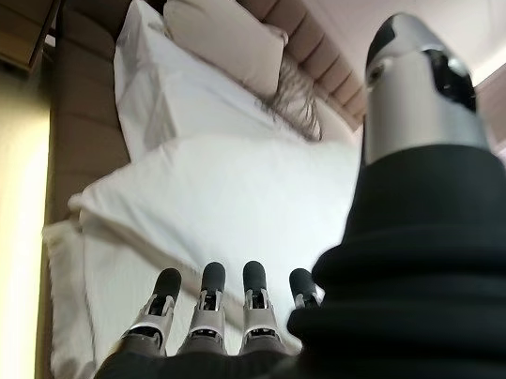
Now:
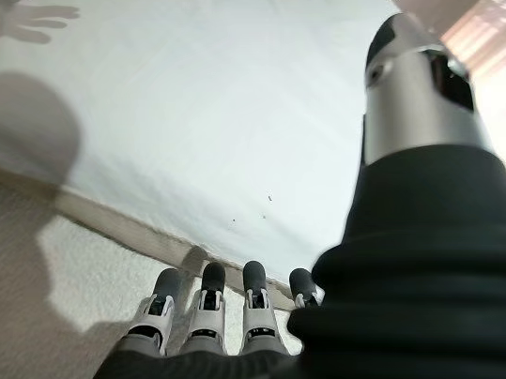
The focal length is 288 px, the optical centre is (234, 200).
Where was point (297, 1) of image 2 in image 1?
[328, 161]
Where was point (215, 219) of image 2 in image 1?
[284, 309]
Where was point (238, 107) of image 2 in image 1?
[298, 234]
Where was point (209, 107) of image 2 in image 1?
[282, 231]
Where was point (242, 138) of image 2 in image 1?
[301, 256]
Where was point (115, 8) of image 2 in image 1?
[229, 156]
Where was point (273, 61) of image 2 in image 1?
[316, 204]
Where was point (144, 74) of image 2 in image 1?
[245, 202]
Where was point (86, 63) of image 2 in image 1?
[215, 189]
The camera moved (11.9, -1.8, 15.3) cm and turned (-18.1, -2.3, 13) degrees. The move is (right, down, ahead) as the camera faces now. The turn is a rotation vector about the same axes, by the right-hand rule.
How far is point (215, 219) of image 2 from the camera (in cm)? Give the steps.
Match in image 1: (284, 309)
Lens distortion: small
Corrected for the turn = (284, 309) rotated by (18.1, 2.3, -13) degrees = (305, 200)
Parallax in x = 305 - 215 = 90 px
Pixels from centre = 305 - 234 = 71 px
Depth = (focal length * move right - pixels from centre * move ahead) / parallax = (288 * 11.9 - 71 * 15.3) / 90 = (3427.2 - 1086.3) / 90 = 2340.9 / 90 = 26.0 cm
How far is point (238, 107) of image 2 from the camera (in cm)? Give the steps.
Match in image 1: (298, 234)
Lens distortion: small
Corrected for the turn = (298, 234) rotated by (18.1, 2.3, -13) degrees = (307, 125)
Parallax in x = 307 - 238 = 69 px
Pixels from centre = 307 - 234 = 73 px
Depth = (focal length * move right - pixels from centre * move ahead) / parallax = (288 * 11.9 - 73 * 15.3) / 69 = (3427.2 - 1116.9) / 69 = 2310.3 / 69 = 33.5 cm
